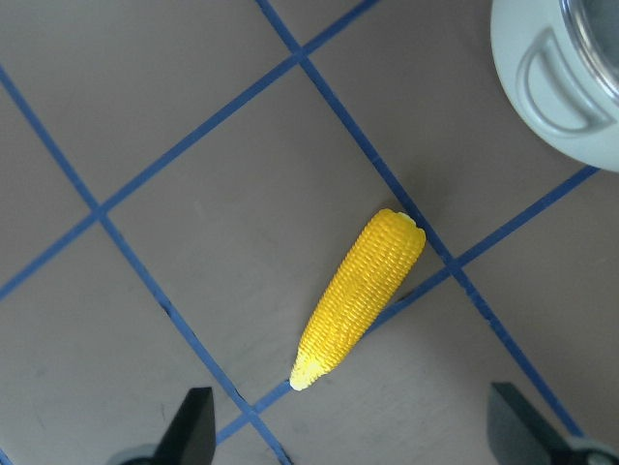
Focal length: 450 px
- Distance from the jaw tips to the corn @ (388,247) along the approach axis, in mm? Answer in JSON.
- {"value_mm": 212}
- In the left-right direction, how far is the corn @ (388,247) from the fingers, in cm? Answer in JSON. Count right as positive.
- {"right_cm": 5.0}
